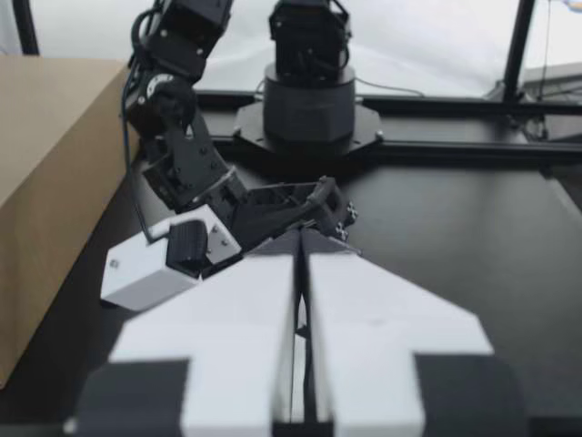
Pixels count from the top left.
am i right that the spot at pixel 442,273 is further from camera than the spot at pixel 83,347
Yes or no? Answer: yes
Give the depth of the spot at pixel 542,155 relative to the camera. Measure in inches. Answer: ~29.8 inches
which is deeper the spot at pixel 369,108 or the spot at pixel 544,400 Answer: the spot at pixel 369,108
Compute the depth of the spot at pixel 408,61 in camera coordinates. Measure in inches. Answer: ~40.1 inches
In this image, is the spot at pixel 23,299 over 40 inches away from the camera? Yes or no? Answer: no
Work out how far the spot at pixel 23,299 is from the spot at pixel 369,108. Measure in inches. Answer: ~23.2 inches
